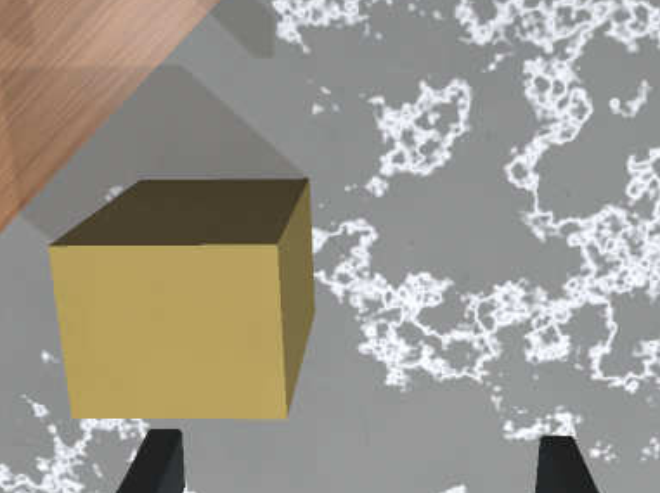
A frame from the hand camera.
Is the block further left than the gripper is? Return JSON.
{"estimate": true}

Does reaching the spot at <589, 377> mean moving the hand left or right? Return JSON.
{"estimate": "right"}

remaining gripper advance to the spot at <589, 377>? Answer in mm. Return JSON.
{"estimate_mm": 134}

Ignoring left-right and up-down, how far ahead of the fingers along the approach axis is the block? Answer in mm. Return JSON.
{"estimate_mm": 64}

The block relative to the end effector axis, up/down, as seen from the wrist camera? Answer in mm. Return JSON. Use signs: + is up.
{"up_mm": 7}

